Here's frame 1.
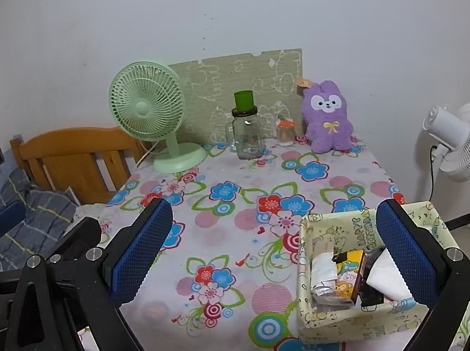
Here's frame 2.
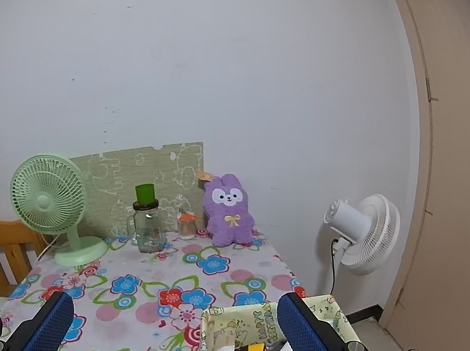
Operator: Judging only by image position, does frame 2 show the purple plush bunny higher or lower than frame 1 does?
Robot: Lower
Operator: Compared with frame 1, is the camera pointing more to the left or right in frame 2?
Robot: Right
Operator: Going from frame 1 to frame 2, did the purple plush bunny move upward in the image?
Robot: No
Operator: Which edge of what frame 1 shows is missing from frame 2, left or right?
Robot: Left
